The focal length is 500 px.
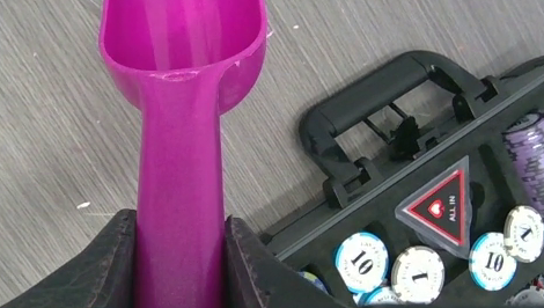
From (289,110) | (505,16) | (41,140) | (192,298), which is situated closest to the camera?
(192,298)

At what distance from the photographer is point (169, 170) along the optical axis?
128 mm

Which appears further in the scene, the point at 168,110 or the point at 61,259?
the point at 61,259

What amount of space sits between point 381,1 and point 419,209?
0.530ft

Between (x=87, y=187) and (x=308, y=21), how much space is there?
19.7cm

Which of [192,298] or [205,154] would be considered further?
[205,154]

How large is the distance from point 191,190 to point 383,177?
234 mm

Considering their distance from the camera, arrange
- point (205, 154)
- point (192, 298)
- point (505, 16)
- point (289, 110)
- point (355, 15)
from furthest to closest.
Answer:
point (505, 16) > point (355, 15) > point (289, 110) > point (205, 154) > point (192, 298)

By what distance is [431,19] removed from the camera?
0.422 metres

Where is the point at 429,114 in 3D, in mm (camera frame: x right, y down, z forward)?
(120, -31, 412)

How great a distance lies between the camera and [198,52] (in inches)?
7.73

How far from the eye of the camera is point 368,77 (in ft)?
1.255

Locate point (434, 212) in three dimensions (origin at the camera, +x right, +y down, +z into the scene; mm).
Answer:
(107, 40, 357)

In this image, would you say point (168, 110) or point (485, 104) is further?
point (485, 104)

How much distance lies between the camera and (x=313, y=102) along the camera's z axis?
376 millimetres

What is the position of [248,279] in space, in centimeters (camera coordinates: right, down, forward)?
(-0.5, 2.3, 9.2)

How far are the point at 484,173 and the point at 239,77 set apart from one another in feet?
0.894

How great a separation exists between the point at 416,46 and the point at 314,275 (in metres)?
0.203

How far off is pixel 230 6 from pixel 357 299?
8.63 inches

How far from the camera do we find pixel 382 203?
0.337 m

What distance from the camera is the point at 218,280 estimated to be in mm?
116

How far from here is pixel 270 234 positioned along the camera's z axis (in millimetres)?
347

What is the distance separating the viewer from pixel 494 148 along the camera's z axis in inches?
14.93
